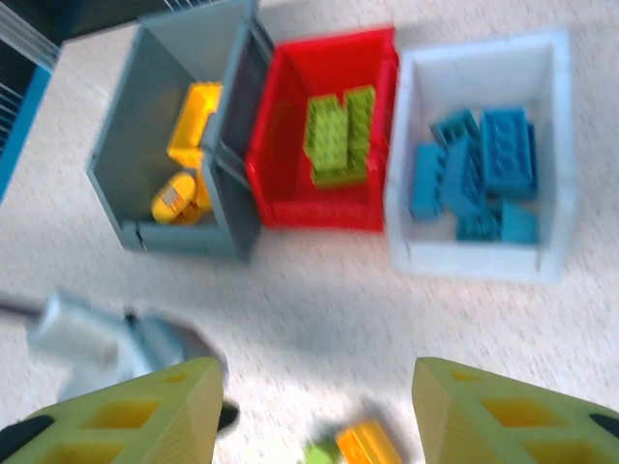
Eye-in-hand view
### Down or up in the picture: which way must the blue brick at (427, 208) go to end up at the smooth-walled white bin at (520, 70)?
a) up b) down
a

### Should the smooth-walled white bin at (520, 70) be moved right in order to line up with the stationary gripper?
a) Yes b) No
b

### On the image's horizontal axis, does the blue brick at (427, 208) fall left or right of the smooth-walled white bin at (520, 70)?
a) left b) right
a

